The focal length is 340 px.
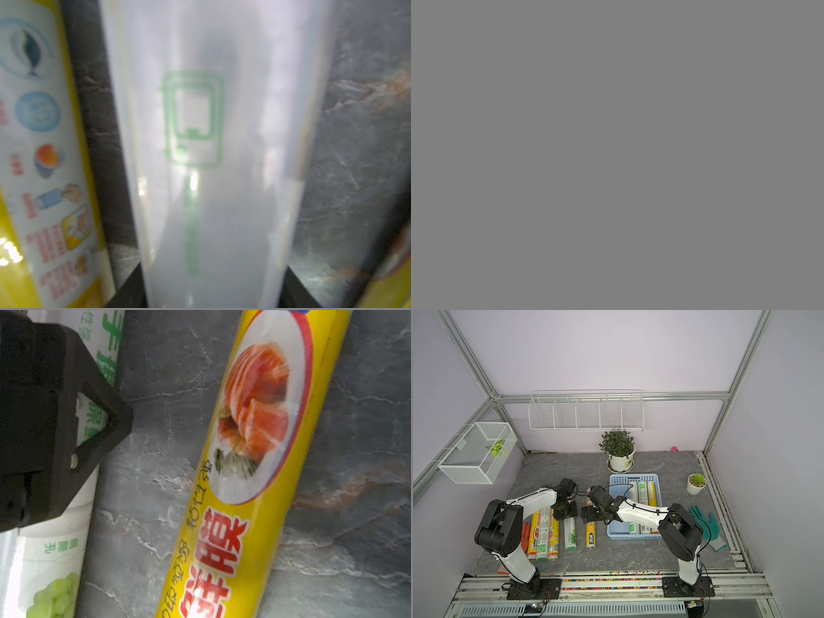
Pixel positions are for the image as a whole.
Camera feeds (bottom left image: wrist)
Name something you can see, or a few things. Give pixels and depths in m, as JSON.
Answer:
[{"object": "yellow roll", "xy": [246, 488], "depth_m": 0.131}]

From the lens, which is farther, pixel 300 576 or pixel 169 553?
pixel 169 553

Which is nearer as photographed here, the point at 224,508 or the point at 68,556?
the point at 224,508

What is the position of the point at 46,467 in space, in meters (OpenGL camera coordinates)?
(-0.053, -0.001, -0.107)

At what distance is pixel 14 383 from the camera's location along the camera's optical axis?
0.092m

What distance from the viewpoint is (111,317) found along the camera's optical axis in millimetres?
166

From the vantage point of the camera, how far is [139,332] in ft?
0.622

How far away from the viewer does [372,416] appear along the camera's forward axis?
5.99 inches

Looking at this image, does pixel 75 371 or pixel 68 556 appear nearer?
pixel 75 371

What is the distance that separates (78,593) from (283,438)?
15.2 cm

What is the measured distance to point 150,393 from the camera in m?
0.187

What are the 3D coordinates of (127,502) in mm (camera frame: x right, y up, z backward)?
(-45, -20, -191)

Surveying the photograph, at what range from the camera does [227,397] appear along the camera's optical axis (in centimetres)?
13.8

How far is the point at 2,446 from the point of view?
92mm

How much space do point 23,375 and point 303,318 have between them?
95mm

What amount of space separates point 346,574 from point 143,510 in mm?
101

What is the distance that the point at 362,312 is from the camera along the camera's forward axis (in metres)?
0.154
